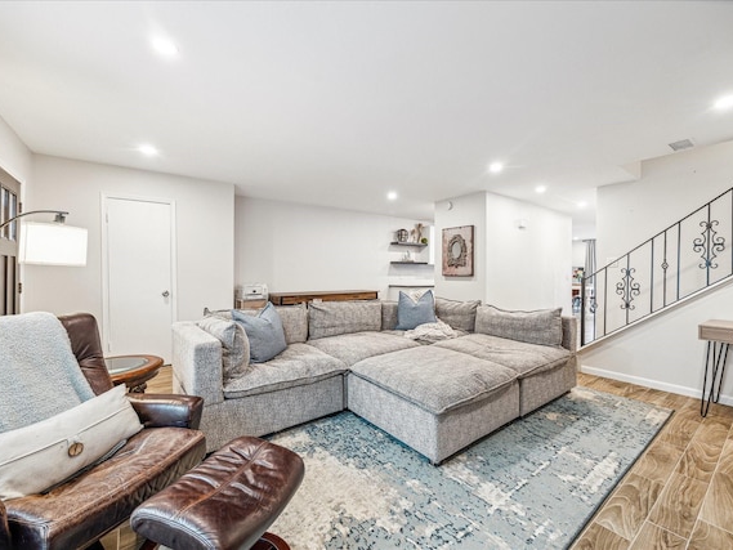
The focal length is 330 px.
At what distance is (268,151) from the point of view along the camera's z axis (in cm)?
332

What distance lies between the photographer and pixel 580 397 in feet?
10.2

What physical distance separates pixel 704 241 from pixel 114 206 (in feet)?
21.7

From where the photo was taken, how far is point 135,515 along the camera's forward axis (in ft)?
3.57

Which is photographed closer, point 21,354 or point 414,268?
point 21,354

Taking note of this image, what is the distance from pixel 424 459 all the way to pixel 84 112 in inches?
139

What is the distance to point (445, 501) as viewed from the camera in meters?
1.74

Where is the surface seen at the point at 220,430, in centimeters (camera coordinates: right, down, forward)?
(-98, 106, 227)

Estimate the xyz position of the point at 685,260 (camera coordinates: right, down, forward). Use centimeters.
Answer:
(360, -16, 360)

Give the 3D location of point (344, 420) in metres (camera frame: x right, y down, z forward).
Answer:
(-0.17, 1.19, 2.70)

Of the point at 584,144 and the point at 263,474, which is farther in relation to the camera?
the point at 584,144

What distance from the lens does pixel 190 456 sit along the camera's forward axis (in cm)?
152

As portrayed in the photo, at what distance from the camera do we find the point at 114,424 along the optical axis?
1.51 meters

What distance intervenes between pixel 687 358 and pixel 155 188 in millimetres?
6142

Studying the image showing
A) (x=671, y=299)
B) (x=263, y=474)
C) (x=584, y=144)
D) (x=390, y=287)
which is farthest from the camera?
(x=390, y=287)

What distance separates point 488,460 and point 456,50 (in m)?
2.45

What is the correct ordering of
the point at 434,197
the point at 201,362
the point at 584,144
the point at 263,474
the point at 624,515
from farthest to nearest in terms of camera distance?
the point at 434,197
the point at 584,144
the point at 201,362
the point at 624,515
the point at 263,474

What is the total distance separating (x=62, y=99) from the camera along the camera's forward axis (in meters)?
2.39

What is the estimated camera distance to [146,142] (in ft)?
10.3

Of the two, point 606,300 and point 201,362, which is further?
point 606,300

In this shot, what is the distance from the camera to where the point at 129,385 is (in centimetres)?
220

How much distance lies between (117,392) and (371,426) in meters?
1.68

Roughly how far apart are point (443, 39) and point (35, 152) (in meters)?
4.20
